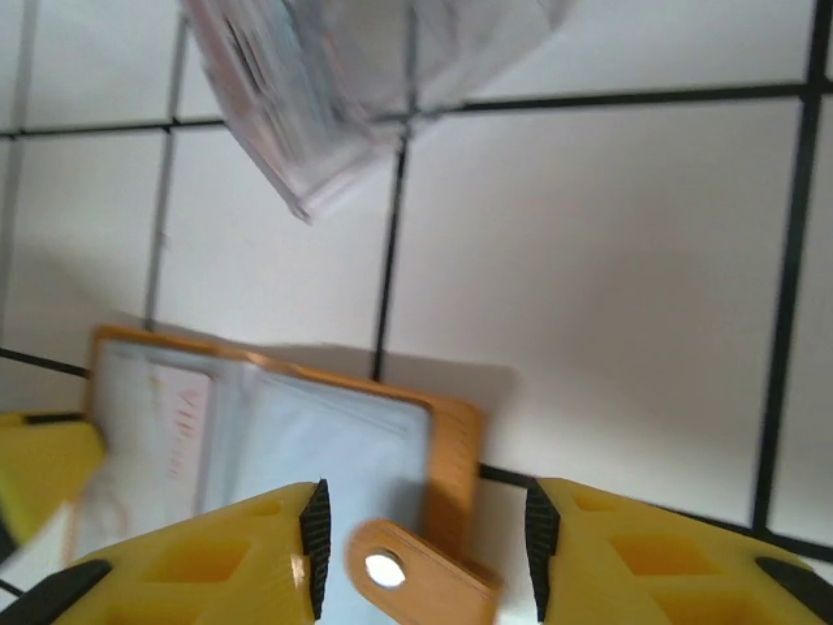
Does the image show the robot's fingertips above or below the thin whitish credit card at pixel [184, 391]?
Below

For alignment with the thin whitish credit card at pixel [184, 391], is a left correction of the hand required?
Yes

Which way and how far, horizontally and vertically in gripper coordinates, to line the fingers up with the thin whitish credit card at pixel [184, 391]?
Left by 8.5 cm, down by 3.2 cm

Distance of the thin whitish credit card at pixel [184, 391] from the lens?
18.2 cm

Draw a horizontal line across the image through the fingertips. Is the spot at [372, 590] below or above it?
Below

